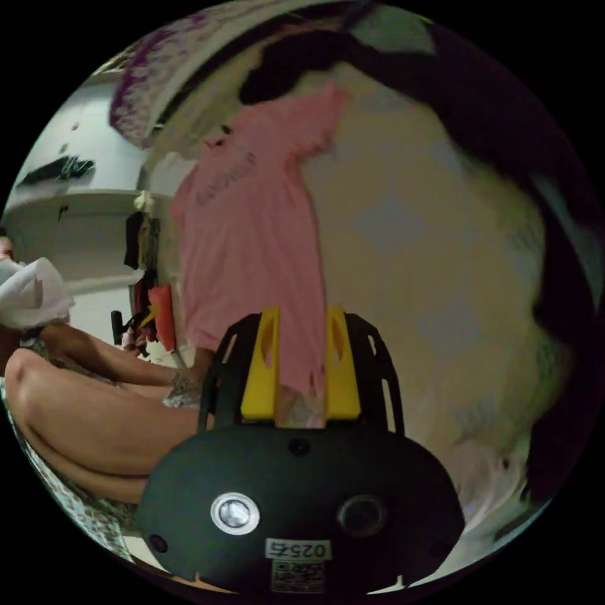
- What's the distance from my viewpoint to pixel (328,434)?
- 0.05 m.
- Along the viewing direction, how far away is pixel (329,434)?
- 0.05 m.
- Please tell me the depth of pixel (166,201) as seen from the camera.
- 0.77 m.
- is the camera less than 0.019 m away from pixel (288,436)
- No.
- Work out how far pixel (166,201) is from pixel (288,436).
- 1.29 m.
